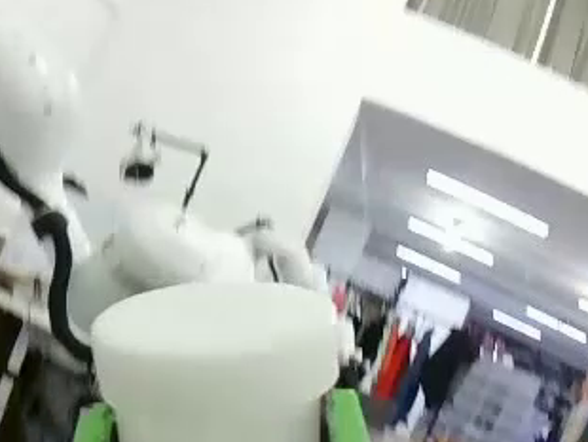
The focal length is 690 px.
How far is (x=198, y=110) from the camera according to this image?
4096 millimetres

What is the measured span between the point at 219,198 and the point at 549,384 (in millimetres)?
3749

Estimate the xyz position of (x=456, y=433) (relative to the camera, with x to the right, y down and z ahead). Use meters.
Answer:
(1.526, 1.915, 6.026)

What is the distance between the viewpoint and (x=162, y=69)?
4.136 meters

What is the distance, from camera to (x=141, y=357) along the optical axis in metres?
0.128

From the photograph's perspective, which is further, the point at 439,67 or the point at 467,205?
the point at 467,205

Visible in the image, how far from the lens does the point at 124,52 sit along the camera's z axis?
4167mm

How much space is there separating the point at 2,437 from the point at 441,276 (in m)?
4.227

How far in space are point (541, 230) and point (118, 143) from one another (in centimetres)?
304.0

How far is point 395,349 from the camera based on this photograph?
12.772ft

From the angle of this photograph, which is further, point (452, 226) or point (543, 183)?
point (452, 226)

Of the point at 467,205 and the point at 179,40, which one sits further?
the point at 467,205

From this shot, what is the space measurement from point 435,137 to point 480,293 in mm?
2365

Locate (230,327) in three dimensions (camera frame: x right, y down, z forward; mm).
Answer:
(-13, 21, 138)

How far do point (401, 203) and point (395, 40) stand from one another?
1935 mm

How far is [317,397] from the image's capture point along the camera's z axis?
0.139 m

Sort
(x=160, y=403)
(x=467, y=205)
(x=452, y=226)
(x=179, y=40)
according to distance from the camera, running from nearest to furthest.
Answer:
(x=160, y=403)
(x=179, y=40)
(x=467, y=205)
(x=452, y=226)

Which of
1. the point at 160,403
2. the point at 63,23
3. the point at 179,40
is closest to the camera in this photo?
the point at 160,403

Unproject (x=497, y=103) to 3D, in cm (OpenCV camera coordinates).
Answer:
(120.5, -70.0, 391.8)

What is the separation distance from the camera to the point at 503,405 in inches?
236.24

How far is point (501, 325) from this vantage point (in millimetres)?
6031

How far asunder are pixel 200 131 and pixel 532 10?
216.7 cm

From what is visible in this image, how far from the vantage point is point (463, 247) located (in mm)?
5772
